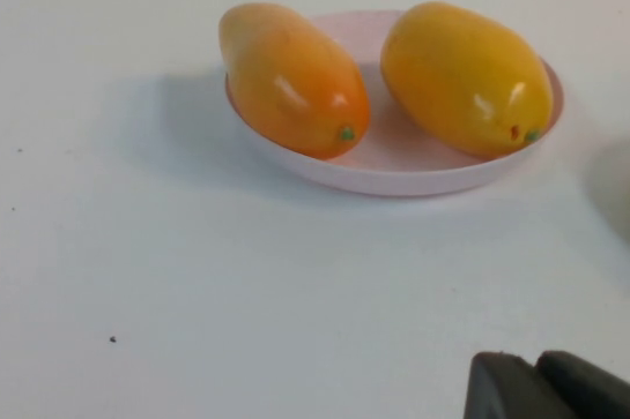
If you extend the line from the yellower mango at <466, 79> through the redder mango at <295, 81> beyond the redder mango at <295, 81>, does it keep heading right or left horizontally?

left

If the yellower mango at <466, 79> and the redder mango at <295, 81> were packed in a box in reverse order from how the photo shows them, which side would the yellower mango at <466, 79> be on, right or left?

left

